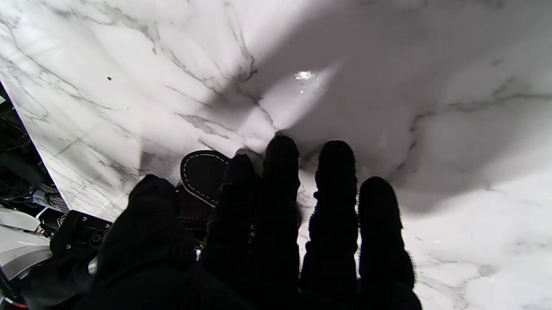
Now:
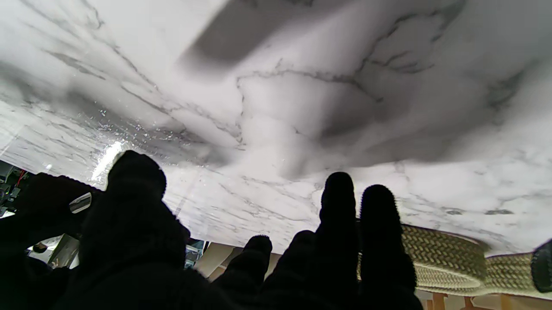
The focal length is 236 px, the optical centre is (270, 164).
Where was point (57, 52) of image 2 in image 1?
[189, 114]
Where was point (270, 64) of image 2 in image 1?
[487, 90]
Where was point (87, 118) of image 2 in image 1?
hidden
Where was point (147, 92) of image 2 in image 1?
hidden
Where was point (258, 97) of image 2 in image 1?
[441, 140]
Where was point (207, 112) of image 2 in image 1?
hidden
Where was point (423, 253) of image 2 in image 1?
out of view
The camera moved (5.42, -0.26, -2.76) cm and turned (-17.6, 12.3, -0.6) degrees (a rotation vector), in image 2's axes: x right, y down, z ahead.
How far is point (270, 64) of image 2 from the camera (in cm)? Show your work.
Match in image 1: (487, 90)
Lens distortion: small
With the camera's turn undone = (487, 90) rotated by (17.6, -12.3, 0.6) degrees = (431, 22)
Disparity in x = 431 - 270 = 161 px
Pixels from centre = 431 - 270 = 161 px
Depth = (focal length × move right - pixels from centre × move ahead) / disparity = (236 × 5.42 - 161 × (-2.76)) / 161 = (1279.12 - (-444.36)) / 161 = 1723.48 / 161 = 10.7 cm
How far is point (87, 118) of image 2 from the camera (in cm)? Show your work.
Match in image 1: hidden, so can't triangulate
Estimated depth ≈ 21.8 cm
